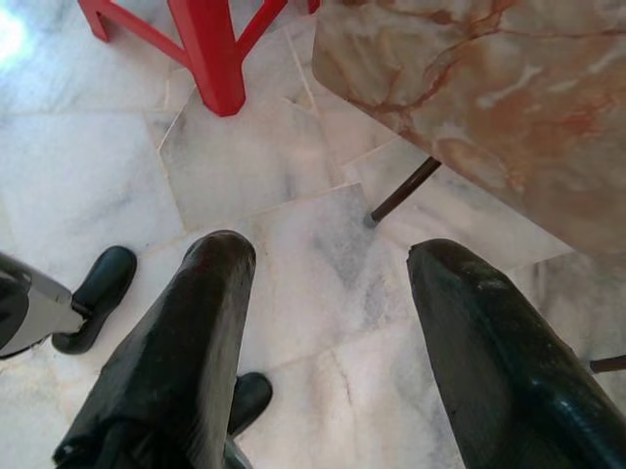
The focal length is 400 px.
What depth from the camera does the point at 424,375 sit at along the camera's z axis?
0.703m

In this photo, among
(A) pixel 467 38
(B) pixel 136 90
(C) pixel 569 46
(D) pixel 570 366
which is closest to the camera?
(D) pixel 570 366

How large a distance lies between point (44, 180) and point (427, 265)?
83.1 cm

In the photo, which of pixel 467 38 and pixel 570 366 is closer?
pixel 570 366

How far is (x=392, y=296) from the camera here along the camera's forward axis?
0.725 metres

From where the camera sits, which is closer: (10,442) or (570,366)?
(570,366)

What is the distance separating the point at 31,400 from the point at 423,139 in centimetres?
74.9

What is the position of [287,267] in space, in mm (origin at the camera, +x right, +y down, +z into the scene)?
(-47, 72, 722)

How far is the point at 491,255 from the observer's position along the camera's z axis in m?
0.757

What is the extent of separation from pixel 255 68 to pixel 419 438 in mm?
768

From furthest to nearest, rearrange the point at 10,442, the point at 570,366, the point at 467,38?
the point at 10,442
the point at 467,38
the point at 570,366

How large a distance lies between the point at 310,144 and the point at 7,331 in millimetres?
556

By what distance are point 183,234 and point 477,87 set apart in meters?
0.544

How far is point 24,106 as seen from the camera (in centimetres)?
74.8

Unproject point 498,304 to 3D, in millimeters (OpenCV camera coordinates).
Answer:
(32, 13, 67)

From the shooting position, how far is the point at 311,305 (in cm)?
71.2

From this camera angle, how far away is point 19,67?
764mm

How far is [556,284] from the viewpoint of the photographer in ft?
2.514

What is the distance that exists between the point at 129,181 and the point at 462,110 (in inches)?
23.34

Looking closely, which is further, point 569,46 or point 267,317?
point 267,317

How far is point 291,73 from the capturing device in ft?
2.616

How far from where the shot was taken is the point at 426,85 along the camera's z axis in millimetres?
415

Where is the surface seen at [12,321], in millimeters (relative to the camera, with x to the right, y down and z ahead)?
(-306, 96, 396)
